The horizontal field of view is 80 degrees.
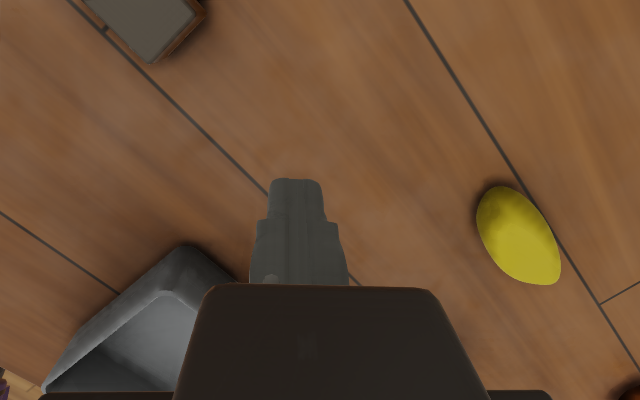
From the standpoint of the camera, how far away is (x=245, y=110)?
21.9cm

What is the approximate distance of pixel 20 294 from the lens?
0.863 feet

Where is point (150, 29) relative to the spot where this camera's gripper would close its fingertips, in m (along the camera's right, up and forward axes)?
(-0.065, 0.075, 0.004)

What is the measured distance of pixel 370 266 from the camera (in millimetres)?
274

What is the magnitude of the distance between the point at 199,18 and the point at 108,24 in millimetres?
40

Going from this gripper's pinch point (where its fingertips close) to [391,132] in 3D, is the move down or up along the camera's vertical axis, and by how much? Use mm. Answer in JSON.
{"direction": "up", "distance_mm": 39}

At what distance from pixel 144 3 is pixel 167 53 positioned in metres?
0.028

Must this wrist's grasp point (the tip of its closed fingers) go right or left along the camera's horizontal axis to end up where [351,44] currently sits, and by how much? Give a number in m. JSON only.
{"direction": "right", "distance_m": 0.028}

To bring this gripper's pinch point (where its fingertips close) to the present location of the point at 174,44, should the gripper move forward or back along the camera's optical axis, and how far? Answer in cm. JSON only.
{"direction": "forward", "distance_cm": 1.9}

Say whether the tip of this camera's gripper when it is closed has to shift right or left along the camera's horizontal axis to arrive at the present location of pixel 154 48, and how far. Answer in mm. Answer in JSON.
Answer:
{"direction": "left", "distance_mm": 65}

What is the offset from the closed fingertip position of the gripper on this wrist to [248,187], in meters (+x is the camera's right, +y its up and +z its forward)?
(-0.034, 0.006, 0.072)

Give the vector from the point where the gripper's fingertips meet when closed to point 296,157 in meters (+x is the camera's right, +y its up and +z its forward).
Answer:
(-0.003, 0.024, 0.065)

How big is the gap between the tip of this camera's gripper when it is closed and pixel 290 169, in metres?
0.071

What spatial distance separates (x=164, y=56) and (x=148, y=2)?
0.096ft

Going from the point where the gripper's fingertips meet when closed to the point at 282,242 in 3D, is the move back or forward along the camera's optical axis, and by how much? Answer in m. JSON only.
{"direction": "back", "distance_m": 0.052}

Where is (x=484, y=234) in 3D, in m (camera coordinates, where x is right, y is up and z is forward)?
(0.103, -0.022, 0.240)

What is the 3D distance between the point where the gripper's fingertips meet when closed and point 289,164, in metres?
0.070

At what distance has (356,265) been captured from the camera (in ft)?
0.896

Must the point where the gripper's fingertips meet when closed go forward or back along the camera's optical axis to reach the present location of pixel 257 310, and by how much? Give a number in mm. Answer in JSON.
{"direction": "back", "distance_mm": 123}

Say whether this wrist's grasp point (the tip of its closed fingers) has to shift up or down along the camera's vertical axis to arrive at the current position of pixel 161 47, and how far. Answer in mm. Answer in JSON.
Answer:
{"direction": "up", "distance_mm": 68}
